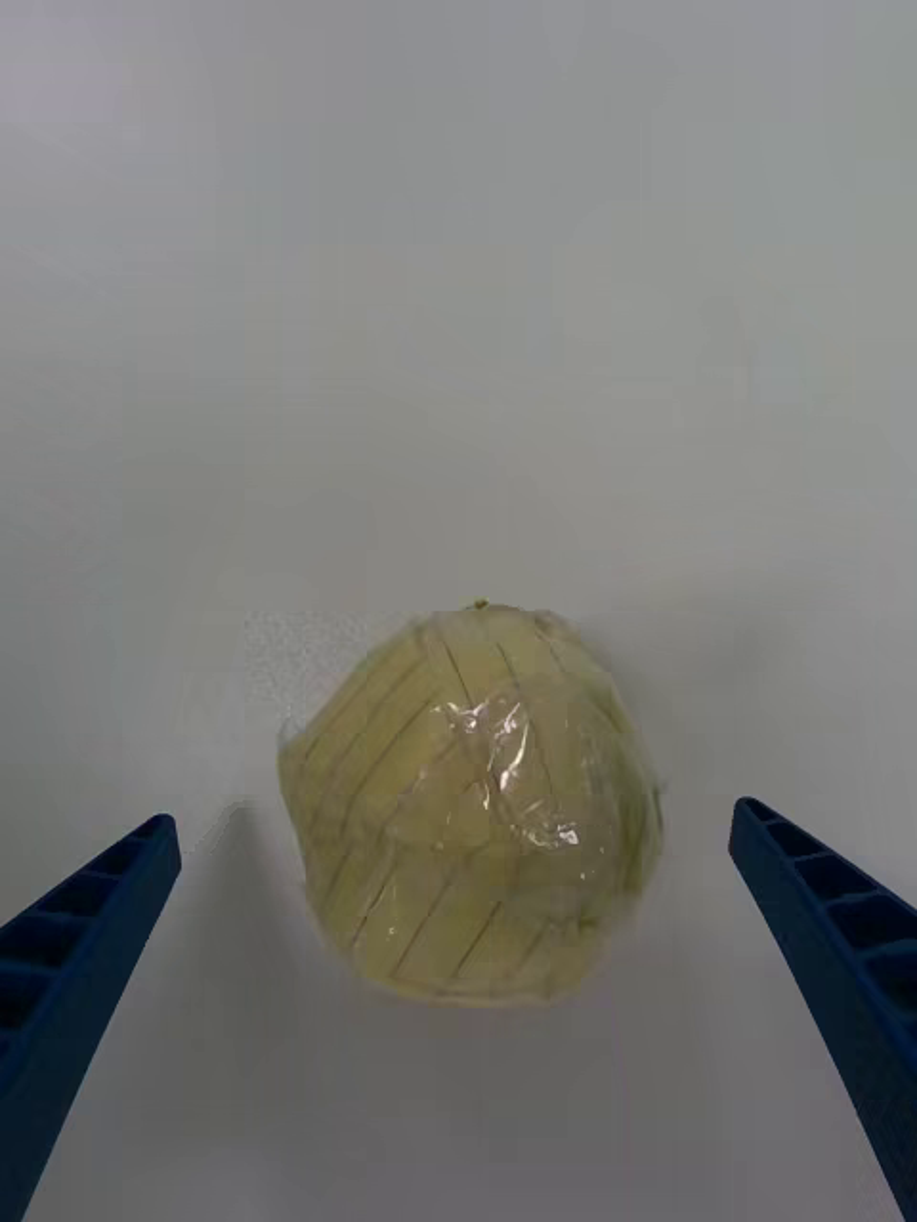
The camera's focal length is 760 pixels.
how wide would u say the trash at [476, 802] is
I need it in cm. A rough figure will do. Write numbers in words. Six centimetres
